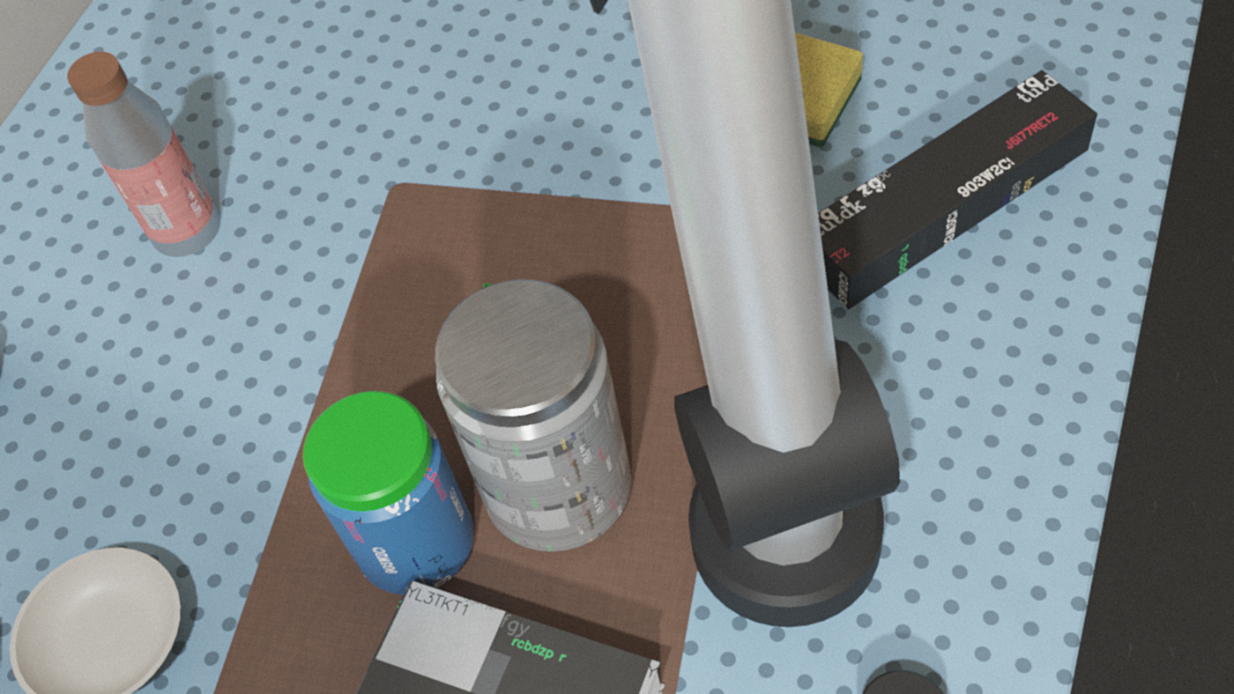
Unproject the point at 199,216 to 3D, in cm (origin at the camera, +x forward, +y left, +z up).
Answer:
(90.3, 26.4, 8.3)

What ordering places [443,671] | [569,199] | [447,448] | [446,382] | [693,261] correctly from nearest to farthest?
1. [693,261]
2. [446,382]
3. [443,671]
4. [447,448]
5. [569,199]

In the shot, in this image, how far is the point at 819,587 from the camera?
2.338 ft

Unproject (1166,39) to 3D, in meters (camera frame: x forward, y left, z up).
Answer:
(0.931, -0.359, 0.201)

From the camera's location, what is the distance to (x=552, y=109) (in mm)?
954

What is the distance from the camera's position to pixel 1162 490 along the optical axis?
1508mm

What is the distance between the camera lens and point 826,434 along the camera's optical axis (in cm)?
64.0

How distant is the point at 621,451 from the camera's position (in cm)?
74.9

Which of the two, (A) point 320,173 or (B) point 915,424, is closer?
(B) point 915,424

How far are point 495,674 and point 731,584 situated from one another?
126mm

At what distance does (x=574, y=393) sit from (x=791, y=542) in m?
0.135

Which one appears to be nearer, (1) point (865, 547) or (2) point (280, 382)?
(1) point (865, 547)

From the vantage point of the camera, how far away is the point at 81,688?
0.758m

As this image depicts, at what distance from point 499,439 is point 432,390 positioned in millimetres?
182

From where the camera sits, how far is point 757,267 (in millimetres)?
569

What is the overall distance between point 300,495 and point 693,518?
232 mm

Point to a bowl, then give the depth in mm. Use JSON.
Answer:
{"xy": [96, 625], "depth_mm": 778}

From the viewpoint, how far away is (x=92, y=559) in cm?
78.4
